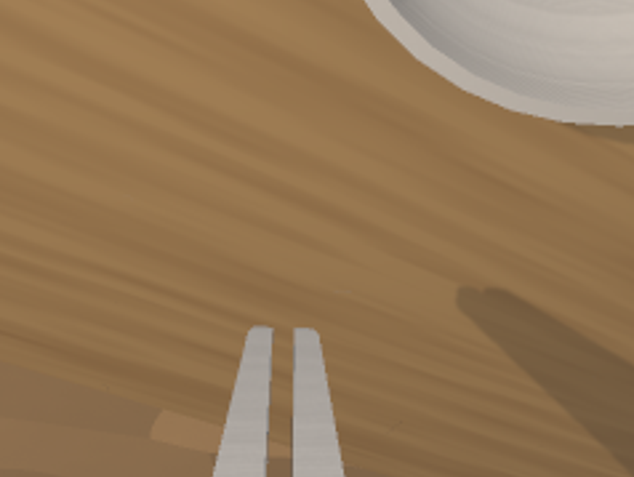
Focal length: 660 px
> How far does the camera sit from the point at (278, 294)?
18.3 cm
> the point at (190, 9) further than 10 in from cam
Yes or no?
no
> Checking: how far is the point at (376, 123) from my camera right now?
14.7 cm
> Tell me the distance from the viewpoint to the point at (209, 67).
13.5 cm
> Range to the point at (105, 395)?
21.2 cm
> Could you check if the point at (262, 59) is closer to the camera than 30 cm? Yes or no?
yes
